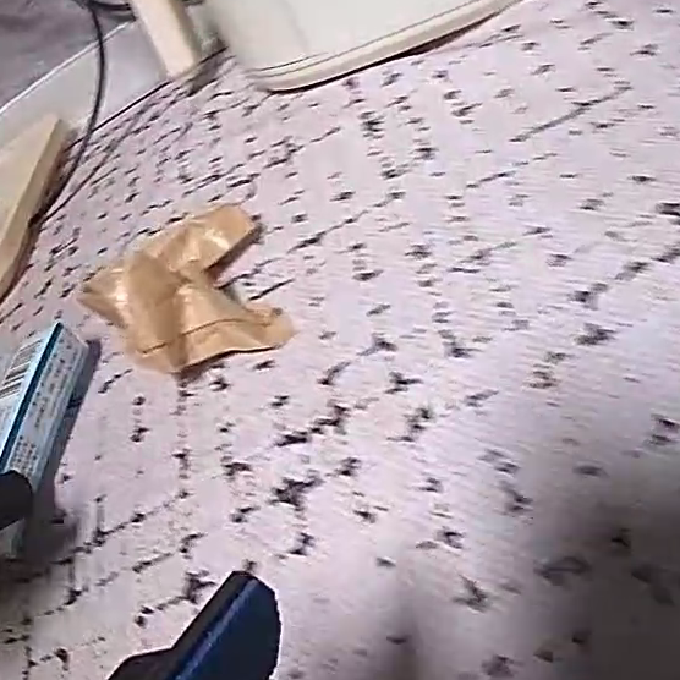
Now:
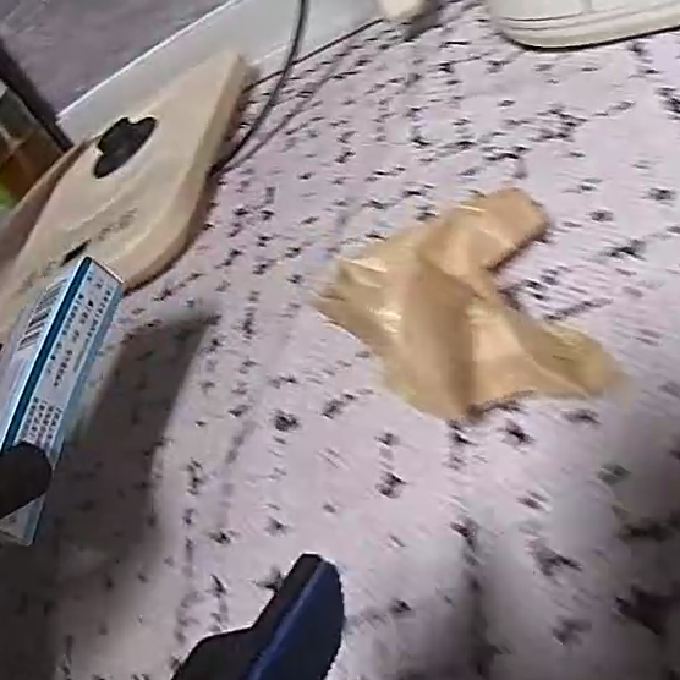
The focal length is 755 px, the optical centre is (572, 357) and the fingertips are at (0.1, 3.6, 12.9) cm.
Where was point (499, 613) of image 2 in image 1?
[199, 510]
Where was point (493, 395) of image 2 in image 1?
[201, 356]
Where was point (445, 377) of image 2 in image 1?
[164, 344]
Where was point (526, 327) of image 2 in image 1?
[226, 303]
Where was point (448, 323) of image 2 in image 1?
[163, 303]
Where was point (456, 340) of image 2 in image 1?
[172, 317]
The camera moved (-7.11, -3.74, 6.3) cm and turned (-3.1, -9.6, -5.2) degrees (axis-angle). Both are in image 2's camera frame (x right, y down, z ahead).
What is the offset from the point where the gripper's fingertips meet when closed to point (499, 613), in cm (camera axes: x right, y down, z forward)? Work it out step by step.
In image 1: (199, 510)
Lens distortion: noticeable, but triangulation still works here
Corrected for the turn = (199, 510) rotated by (3.1, 9.6, 5.2) degrees = (338, 433)
Parallax in y = 433 - 613 = -180 px
Pixels from centre = 433 - 357 = 76 px
Depth = (focal length * move down - pixels from centre * move ahead) / parallax = (755 * (-3.74) - 76 * 6.3) / (-180) = (-2823.7 - 478.8) / (-180) = -3302.5 / (-180) = 18.3 cm
Right of the camera ~ -1.8 cm
Down from the camera ~ 6.5 cm
From the fingertips = (right, down, depth) - fingertips = (-1.8, 6.5, 18.3) - (0.1, 3.6, 12.9) = (-1.9, 2.9, 5.4) cm
Between the fingers? no
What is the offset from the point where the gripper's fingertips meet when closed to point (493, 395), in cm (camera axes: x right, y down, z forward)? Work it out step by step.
In image 1: (201, 356)
Lens distortion: too large to triangulate
Depth by eye ~ 21.3 cm
Right of the camera = (x - centre x) * depth / focal length = (493 - 572) * 21.3 / 755 = -2.2 cm
Down from the camera = (y - centre y) * depth / focal length = (395 - 357) * 21.3 / 755 = 1.1 cm
From the fingertips = (right, down, depth) - fingertips = (-2.2, 1.1, 21.3) - (0.1, 3.6, 12.9) = (-2.3, -2.5, 8.4) cm
Between the fingers? no
